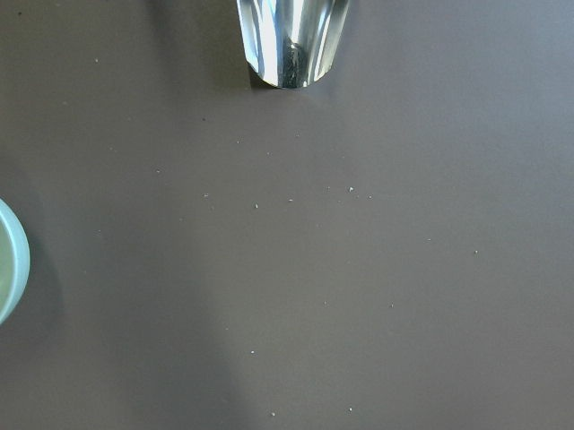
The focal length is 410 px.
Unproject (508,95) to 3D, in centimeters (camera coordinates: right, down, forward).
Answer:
(19.0, -10.2, 35.6)

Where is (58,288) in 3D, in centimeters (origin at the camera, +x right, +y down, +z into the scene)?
(-18.6, 6.0, 33.6)

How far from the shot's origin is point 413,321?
0.355 meters

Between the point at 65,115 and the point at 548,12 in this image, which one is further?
the point at 548,12

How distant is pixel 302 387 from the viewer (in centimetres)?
35.0

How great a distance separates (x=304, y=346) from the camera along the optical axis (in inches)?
13.76

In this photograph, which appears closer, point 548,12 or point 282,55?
point 282,55

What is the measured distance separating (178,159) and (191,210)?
0.042m

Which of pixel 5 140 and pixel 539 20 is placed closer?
pixel 5 140

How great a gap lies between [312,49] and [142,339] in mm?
272

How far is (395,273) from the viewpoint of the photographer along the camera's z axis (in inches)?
13.90

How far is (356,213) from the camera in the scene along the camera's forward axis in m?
0.350

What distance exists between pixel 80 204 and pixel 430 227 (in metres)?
0.292

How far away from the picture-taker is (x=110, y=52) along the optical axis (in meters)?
0.335

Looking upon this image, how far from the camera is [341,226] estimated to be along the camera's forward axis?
0.350m

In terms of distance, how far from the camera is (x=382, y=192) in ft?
1.152

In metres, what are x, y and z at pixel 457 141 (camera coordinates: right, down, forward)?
(0.145, -0.062, 0.354)

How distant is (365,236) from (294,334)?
0.334ft

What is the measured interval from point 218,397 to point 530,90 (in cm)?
37.3

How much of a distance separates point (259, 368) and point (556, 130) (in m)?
0.327

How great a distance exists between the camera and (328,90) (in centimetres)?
34.6
